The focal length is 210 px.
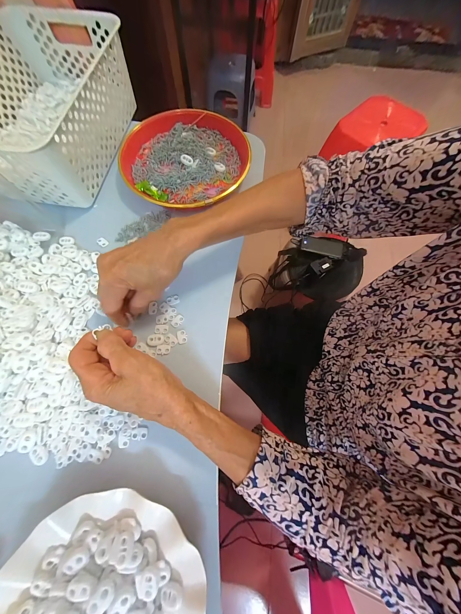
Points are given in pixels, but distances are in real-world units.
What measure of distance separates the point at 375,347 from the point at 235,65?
2.112m

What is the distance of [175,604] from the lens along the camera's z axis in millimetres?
183

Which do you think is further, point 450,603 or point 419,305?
point 419,305

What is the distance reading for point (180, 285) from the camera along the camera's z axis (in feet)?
1.037

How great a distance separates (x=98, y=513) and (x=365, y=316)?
0.401 metres

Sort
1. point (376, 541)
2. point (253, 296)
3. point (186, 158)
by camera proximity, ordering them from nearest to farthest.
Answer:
point (376, 541), point (186, 158), point (253, 296)

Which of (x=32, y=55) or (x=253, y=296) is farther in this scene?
(x=253, y=296)

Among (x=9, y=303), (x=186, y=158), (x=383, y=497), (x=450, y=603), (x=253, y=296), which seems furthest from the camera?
(x=253, y=296)

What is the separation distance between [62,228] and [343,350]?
501mm

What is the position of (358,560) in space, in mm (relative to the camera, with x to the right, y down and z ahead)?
(113, 223, 188)

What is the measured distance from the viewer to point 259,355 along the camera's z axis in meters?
0.433

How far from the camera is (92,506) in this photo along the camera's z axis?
0.208 m

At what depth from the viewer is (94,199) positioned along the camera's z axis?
36.6 centimetres

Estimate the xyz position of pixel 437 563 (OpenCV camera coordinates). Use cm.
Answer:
(14.4, 17.8, 14.8)

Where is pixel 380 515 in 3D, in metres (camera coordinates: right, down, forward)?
(0.135, 0.187, 0.192)

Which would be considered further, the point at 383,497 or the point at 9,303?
the point at 9,303

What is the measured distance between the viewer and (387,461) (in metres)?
0.245

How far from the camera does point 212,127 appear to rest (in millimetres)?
411

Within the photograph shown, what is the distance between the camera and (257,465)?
0.213 metres

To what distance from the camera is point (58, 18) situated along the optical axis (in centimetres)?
35.9

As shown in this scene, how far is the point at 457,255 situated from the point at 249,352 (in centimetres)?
32.8

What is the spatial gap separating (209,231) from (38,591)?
365 mm

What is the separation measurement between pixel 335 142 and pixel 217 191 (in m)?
0.844
